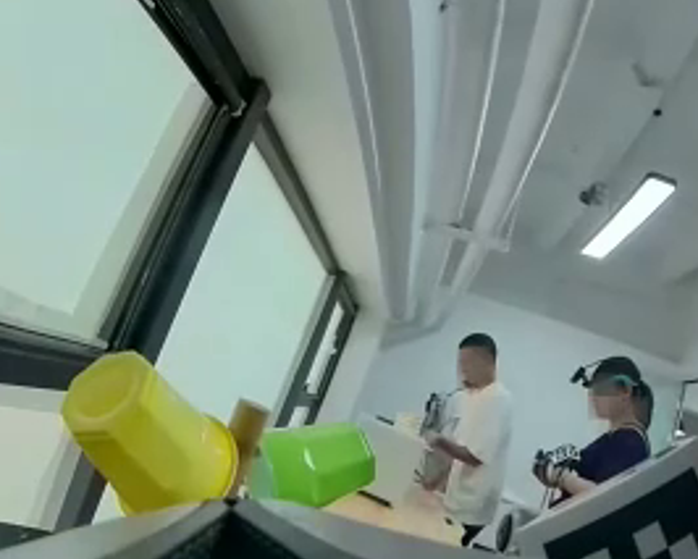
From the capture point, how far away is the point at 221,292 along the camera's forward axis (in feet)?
4.478

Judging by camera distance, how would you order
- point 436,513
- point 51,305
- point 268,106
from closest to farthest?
point 51,305 < point 268,106 < point 436,513

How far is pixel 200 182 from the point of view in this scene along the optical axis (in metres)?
0.963

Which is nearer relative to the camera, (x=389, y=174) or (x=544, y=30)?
(x=544, y=30)

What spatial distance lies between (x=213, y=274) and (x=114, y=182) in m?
0.553

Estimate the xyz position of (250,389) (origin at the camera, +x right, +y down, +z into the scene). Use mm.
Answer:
(-478, 558, 1904)

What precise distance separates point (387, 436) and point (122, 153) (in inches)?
54.37

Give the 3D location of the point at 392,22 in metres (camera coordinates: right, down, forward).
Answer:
(0.151, -0.708, 1.041)

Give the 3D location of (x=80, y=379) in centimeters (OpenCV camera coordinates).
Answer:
(-12.0, 4.6, 14.8)

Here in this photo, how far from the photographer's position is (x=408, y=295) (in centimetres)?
349.7

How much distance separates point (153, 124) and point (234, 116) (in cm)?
24.6

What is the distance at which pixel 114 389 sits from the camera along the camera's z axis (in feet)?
0.468

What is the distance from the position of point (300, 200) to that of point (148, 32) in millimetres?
1010

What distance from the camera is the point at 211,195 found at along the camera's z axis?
95.8 cm

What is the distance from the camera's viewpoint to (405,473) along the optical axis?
4.821 feet

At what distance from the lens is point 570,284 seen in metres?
4.393

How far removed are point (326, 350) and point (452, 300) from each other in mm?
1090

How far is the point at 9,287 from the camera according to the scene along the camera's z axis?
0.567 metres

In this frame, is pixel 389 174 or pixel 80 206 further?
pixel 389 174

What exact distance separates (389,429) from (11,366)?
1.373 metres

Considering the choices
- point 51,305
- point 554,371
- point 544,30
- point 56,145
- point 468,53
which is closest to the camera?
point 56,145

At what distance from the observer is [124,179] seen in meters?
0.795
